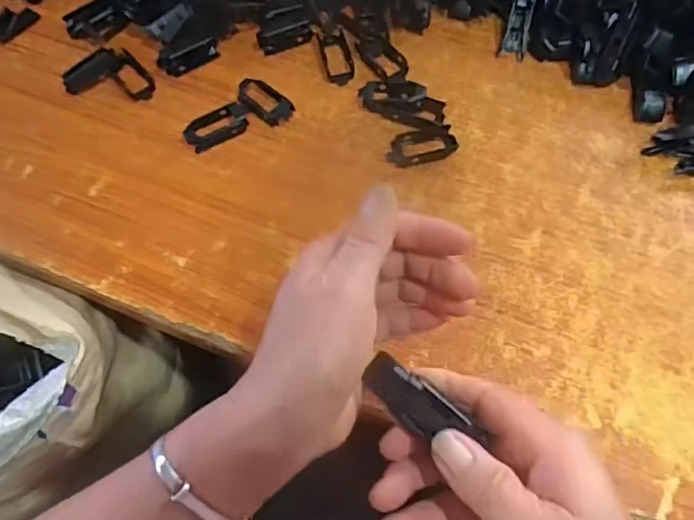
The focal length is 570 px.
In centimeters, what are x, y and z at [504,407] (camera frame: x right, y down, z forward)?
(7.3, 6.8, 26.4)

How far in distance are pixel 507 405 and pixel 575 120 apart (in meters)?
0.262

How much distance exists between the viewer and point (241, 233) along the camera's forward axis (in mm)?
404

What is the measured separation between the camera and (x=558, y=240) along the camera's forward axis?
38.8cm

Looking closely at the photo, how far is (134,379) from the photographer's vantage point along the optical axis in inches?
17.91

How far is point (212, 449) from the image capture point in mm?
240

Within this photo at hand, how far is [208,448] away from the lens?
24.1 centimetres

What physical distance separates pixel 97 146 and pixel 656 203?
0.412 meters

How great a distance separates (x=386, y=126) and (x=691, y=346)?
0.254m

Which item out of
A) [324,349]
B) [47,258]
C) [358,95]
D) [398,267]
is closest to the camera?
[324,349]

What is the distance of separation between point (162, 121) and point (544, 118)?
0.295 m

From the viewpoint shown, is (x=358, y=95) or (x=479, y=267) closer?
(x=479, y=267)

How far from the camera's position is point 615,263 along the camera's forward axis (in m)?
0.380

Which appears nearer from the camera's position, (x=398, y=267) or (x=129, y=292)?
(x=398, y=267)

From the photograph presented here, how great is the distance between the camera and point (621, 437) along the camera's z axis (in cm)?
33.1

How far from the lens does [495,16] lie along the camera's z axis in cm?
47.9

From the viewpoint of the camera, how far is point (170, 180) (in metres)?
0.423

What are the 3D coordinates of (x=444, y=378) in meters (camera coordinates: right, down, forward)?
(0.049, 0.059, 0.286)

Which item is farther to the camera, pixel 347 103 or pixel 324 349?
pixel 347 103

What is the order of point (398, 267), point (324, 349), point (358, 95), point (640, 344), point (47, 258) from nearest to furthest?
point (324, 349)
point (398, 267)
point (640, 344)
point (47, 258)
point (358, 95)

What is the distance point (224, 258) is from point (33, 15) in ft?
0.988

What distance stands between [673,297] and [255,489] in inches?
11.27

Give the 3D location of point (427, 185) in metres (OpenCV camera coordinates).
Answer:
(0.058, -0.053, 0.411)
